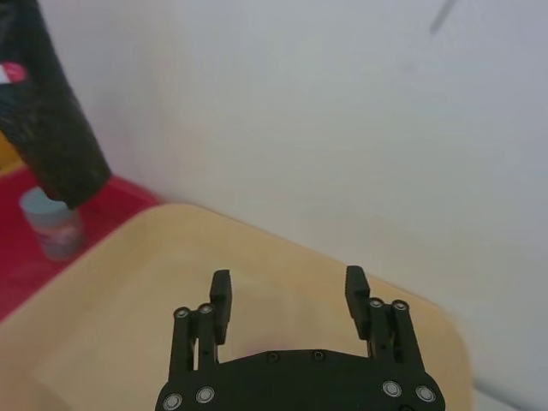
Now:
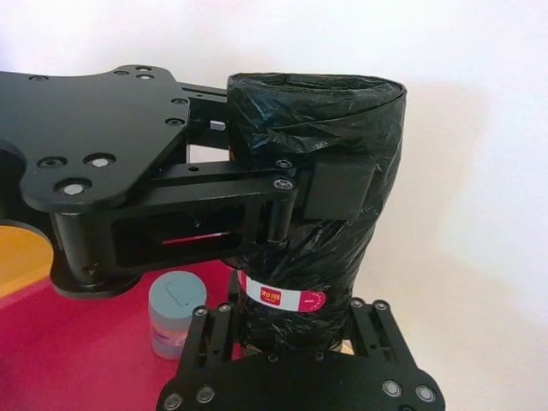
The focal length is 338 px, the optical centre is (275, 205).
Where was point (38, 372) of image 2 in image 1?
out of view
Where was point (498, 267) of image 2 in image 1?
[244, 87]
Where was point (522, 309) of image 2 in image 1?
[268, 112]
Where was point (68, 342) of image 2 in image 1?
out of view
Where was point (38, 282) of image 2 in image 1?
out of view
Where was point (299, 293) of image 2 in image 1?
[19, 64]
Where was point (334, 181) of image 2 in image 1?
out of view
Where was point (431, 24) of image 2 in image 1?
out of view
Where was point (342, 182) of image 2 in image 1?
out of view
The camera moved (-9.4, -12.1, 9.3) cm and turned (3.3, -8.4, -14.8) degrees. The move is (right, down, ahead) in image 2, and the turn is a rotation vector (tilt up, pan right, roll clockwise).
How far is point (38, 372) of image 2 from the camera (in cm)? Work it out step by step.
In image 1: out of view, so can't triangulate
Depth by eye ≈ 28.8 cm
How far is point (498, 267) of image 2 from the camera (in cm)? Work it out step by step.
In image 1: (244, 87)
Lens distortion: small
Without the rotation = (244, 87) rotated by (-3.3, 8.4, 14.8) degrees = (321, 110)
Disparity in x = 321 - 498 = -177 px
Pixels from centre = 321 - 275 = 46 px
Depth = (focal length × move right - pixels from centre × move ahead) / disparity = (338 × (-9.4) - 46 × 9.3) / (-177) = (-3177.2 - 427.8) / (-177) = -3605 / (-177) = 20.4 cm
